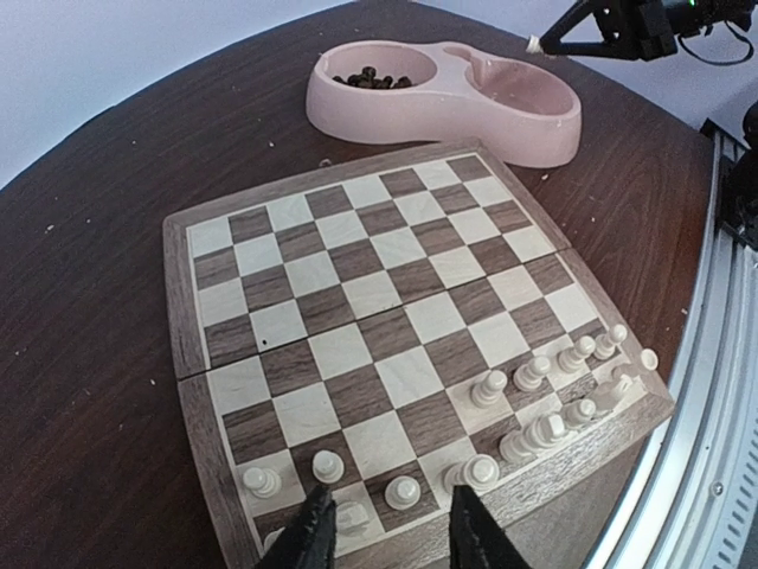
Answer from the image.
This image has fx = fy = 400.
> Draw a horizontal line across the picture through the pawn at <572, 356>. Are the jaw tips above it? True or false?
False
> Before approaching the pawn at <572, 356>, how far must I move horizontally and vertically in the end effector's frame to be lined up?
Right 0.108 m, down 0.037 m
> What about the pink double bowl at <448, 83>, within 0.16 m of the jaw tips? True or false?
False
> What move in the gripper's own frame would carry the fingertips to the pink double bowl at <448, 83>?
Right 0.053 m, up 0.133 m, forward 0.347 m
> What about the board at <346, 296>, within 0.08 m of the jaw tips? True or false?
False
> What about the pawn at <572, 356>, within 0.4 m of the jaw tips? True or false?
True
